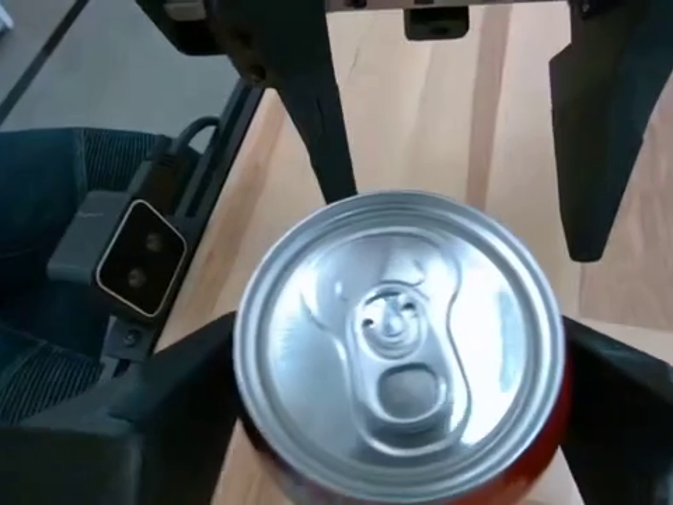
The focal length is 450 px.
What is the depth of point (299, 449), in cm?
6.8
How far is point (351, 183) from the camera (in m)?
0.12
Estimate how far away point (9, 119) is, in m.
1.36
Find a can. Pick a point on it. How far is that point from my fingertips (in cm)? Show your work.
Where the fingertips would meet: at (383, 333), depth: about 10.9 cm
Can: at (400, 369), depth: about 7.3 cm
Ahead = object depth - fingertip depth = 7.3 - 10.9 = -3.6 cm
Right of the fingertips: about -0.1 cm
Down from the fingertips: about 0.0 cm
Distance = sqrt(ahead^2 + right^2 + down^2) = sqrt((-3.6)^2 + (-0.1)^2 + 0.0^2) = 3.6 cm
